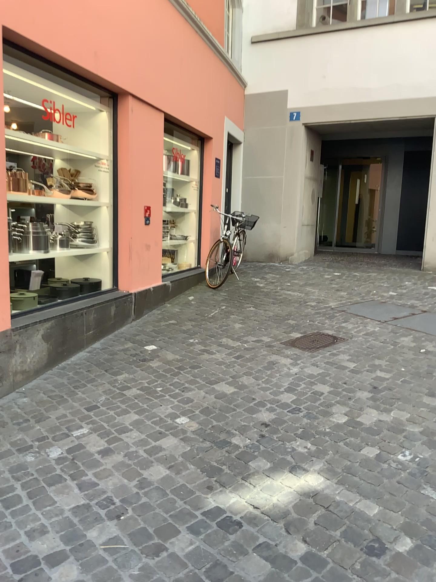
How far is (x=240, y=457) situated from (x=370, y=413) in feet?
2.89

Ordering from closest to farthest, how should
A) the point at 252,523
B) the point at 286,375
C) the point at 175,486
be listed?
1. the point at 252,523
2. the point at 175,486
3. the point at 286,375

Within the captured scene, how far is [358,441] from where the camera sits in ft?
8.36

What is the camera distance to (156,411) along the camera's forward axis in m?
2.96

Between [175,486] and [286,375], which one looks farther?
[286,375]

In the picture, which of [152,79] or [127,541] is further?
[152,79]

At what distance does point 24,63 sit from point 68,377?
2.30 metres

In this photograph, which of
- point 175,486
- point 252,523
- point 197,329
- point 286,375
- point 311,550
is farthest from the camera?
point 197,329

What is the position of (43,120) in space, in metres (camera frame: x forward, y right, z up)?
(3.64, -1.32, 1.27)

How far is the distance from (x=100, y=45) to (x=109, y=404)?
9.46 ft

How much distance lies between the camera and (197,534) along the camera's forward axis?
1902 millimetres

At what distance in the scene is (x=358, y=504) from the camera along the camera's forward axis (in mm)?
2049

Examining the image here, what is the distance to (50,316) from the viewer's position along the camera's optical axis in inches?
144

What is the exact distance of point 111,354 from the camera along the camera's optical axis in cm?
397

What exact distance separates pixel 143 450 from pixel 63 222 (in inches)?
107

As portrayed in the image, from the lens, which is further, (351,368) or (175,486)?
(351,368)

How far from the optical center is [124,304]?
15.6ft

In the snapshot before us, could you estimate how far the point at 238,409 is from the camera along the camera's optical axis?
298 cm

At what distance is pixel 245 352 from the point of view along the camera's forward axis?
400cm

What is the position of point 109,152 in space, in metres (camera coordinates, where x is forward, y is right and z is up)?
(4.66, -1.06, 1.32)

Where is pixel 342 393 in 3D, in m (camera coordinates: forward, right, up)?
(3.14, 0.80, -0.67)

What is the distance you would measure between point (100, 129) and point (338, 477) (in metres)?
3.85

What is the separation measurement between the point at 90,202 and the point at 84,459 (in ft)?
9.62
